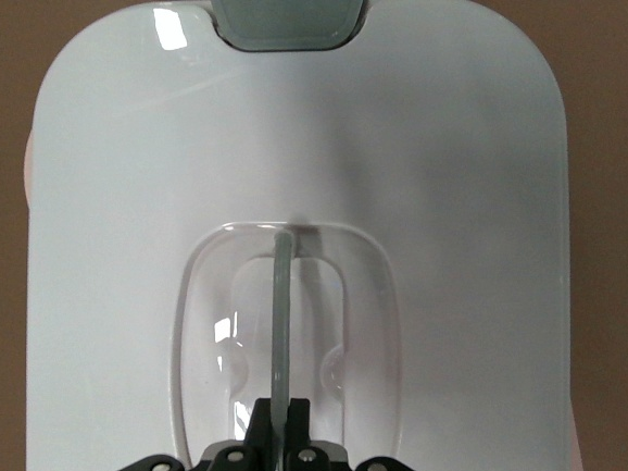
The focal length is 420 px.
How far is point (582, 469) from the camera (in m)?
0.24
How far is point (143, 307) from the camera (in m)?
0.22
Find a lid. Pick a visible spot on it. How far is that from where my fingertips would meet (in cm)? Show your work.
Where the fingertips would meet: at (281, 425), depth ~ 16.4 cm
Lid: at (99, 273), depth ~ 21.8 cm
Forward = object depth - fingertip depth = 21.8 - 16.4 = 5.4 cm
Right of the fingertips ~ -9.8 cm
Down from the fingertips ~ -5.8 cm
Total distance = sqrt(forward**2 + right**2 + down**2) = sqrt(5.4**2 + (-9.8)**2 + (-5.8)**2) = 12.6 cm
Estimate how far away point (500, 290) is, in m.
0.20
